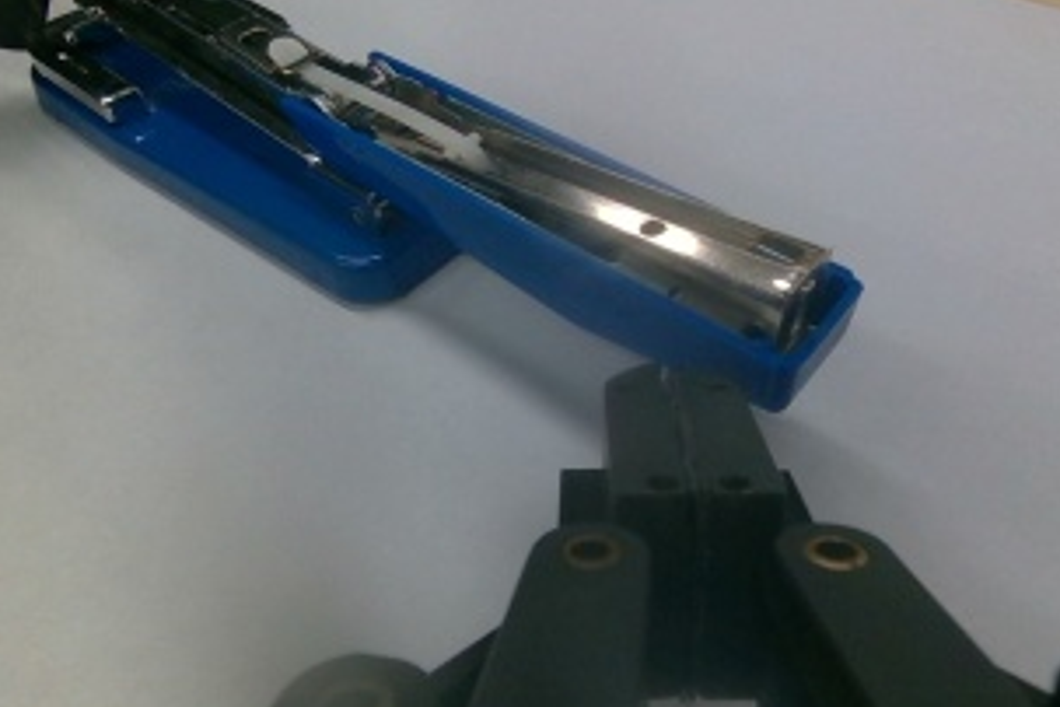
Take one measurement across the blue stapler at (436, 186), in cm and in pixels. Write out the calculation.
True size ~ 4.4 cm
Endpoints: (386, 300), (475, 98)
Apparent size = sqrt((475 - 386)**2 + (300 - 98)**2) = 221 px
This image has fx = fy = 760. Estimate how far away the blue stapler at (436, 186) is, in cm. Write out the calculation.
Distance from the camera = focal length * true size / apparent size = 760 * 4.4 / 221 = 15.1 cm
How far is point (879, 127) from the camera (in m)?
0.202
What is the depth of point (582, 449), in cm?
13.7
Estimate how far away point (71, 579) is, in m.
0.121
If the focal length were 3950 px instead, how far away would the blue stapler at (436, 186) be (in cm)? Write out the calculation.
Distance from the camera = focal length * true size / apparent size = 3950 * 4.4 / 221 = 78.6 cm
